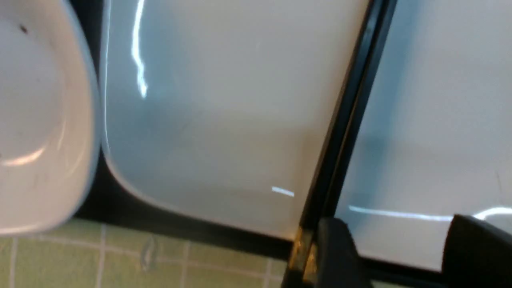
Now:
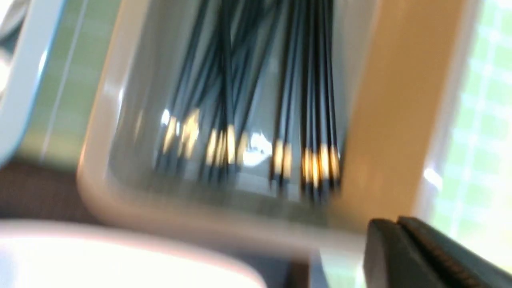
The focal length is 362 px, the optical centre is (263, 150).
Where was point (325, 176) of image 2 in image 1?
out of view
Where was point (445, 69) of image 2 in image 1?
out of view
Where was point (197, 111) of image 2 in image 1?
out of view
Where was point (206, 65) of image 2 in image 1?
out of view
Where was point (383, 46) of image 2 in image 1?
out of view
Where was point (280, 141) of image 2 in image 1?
out of view
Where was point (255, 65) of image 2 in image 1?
out of view
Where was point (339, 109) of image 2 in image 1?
out of view
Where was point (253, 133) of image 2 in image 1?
out of view
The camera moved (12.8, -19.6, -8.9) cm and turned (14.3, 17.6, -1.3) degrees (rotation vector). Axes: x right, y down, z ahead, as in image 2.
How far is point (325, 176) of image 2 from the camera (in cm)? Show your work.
Same point in image 1: out of view, so can't triangulate
Estimated depth ≈ 31.1 cm
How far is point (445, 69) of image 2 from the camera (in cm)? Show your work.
Same point in image 1: out of view, so can't triangulate
Estimated depth ≈ 25.1 cm
